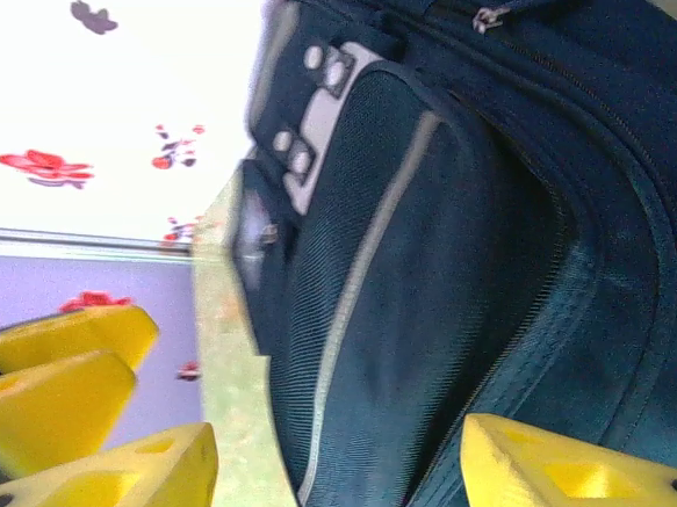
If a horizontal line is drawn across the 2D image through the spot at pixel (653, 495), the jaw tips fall above it.
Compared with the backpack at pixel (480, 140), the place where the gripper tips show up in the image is lower.
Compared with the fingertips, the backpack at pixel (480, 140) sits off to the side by 5.9cm right.
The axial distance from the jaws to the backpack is 11.8cm.
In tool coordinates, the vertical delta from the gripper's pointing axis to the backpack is 4.0cm up.
